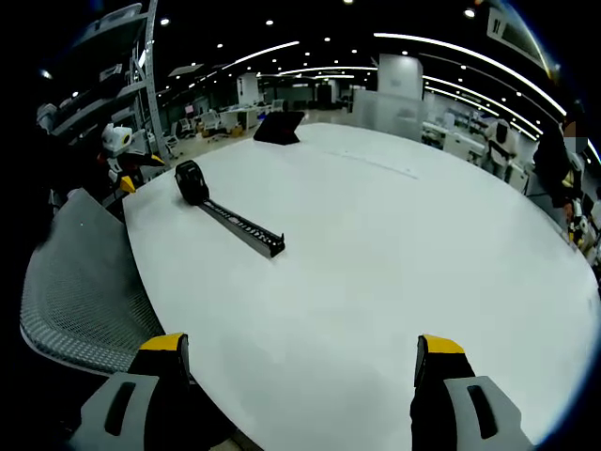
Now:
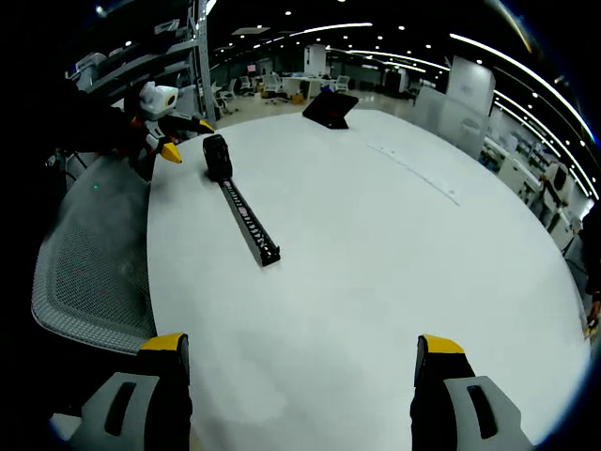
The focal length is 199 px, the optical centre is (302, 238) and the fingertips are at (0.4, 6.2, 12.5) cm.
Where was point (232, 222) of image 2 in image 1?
[223, 231]
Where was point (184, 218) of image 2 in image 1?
[173, 239]
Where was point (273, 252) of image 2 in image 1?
[277, 241]
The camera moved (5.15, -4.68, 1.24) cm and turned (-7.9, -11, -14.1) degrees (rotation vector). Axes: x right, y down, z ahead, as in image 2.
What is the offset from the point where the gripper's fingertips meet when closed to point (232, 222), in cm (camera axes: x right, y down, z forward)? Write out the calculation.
In image 1: (223, 231)
Lens distortion: small
Without the rotation = (223, 231) rotated by (7.9, 11, 14.1) degrees = (270, 191)
Parallax in x = 270 − 232 = 38 px
Pixels from centre = 270 − 302 = -32 px
Depth = (focal length × move right − pixels from centre × move ahead) / parallax = (199 × 5.15 − (-32) × 1.24) / 38 = (1024.85 − (-39.68)) / 38 = 1064.53 / 38 = 28.0 cm
Right of the camera ≈ -10.3 cm
Down from the camera ≈ -2.3 cm
Offset = (right, down, depth) − fingertips = (-10.3, -2.3, 28.0) − (0.4, 6.2, 12.5) = (-10.7, -8.5, 15.5) cm
Would closing now pinch that exact spot? no
